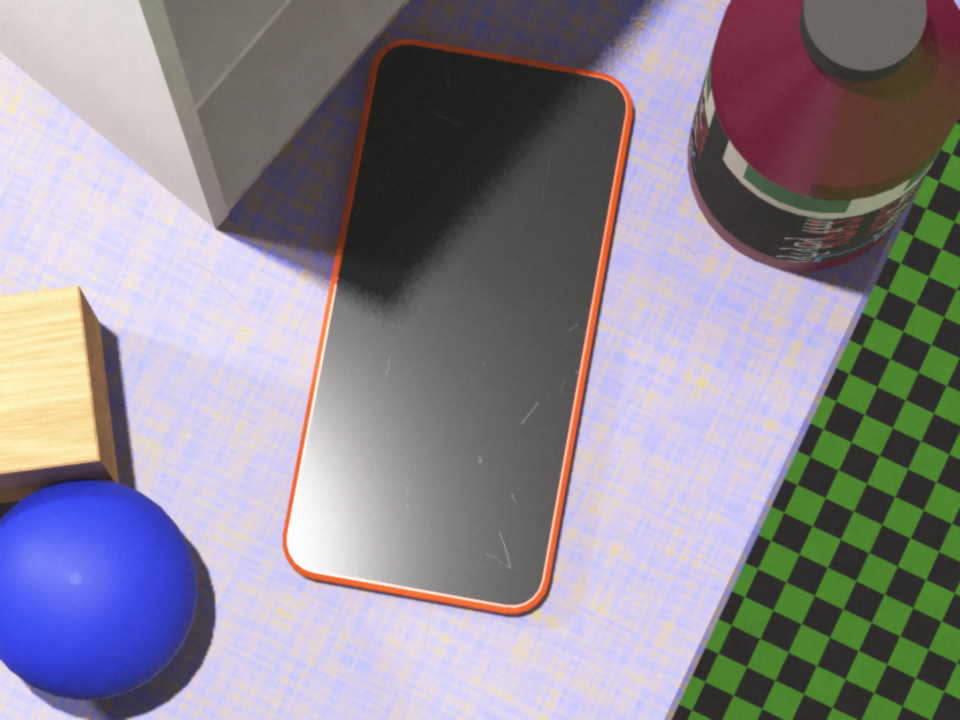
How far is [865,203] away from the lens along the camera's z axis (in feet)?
3.32

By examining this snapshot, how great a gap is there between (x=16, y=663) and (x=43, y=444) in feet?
0.20

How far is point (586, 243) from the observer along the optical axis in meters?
1.10

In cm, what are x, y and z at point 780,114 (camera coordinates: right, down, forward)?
(7.6, -6.2, 97.3)

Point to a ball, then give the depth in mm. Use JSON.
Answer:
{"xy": [92, 589], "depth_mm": 1031}

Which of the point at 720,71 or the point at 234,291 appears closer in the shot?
the point at 720,71

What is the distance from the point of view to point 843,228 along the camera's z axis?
104.3 centimetres

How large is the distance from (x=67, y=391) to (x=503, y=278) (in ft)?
0.45

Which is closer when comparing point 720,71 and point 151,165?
point 720,71

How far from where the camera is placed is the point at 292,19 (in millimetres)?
1111

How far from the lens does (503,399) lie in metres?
1.09

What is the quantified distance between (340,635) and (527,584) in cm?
5.5

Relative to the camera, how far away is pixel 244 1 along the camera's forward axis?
3.193 ft

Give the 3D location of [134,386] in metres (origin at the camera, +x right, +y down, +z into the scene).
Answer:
(-0.099, 0.008, 1.100)

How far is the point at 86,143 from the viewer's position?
1.11m

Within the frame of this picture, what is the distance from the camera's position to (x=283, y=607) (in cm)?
109.1

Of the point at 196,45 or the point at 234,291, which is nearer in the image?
the point at 196,45

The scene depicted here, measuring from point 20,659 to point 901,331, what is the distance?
36.54 inches
